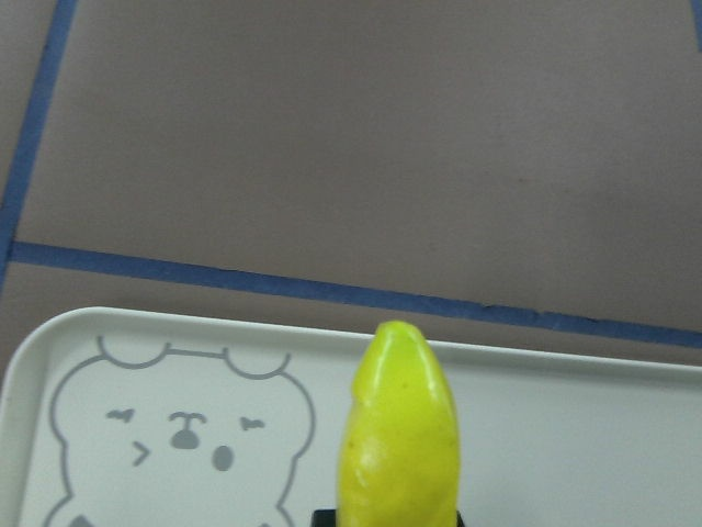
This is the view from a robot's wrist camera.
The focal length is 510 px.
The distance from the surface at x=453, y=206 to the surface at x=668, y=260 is 13.4 centimeters.
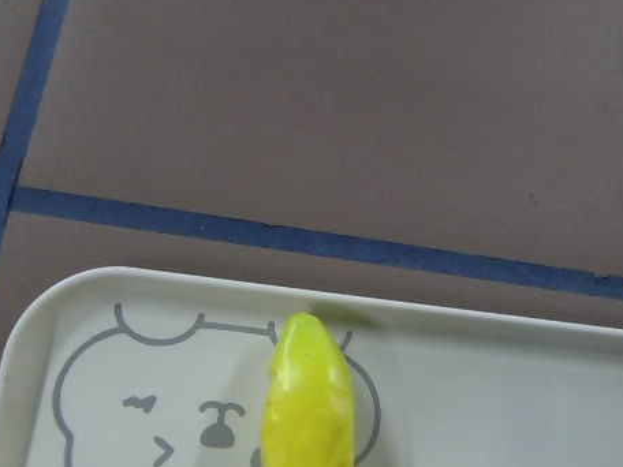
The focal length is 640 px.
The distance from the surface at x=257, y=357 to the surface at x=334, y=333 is 2.9 centimeters.
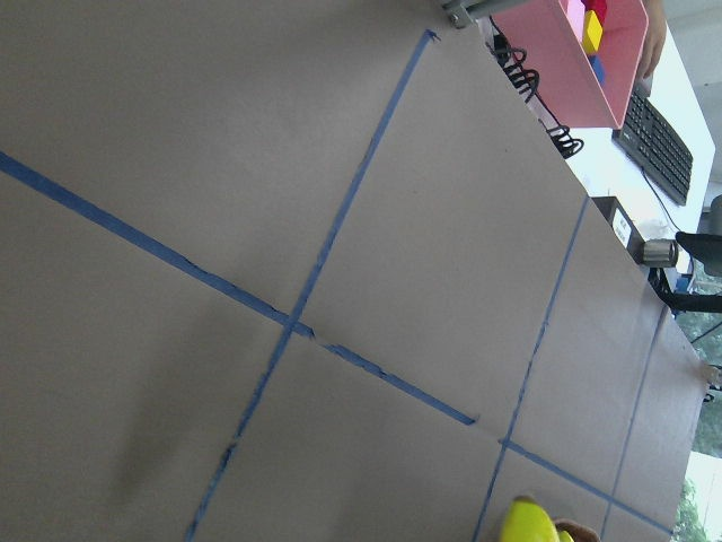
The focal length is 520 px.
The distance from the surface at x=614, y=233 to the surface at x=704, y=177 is 85.7 centimeters.
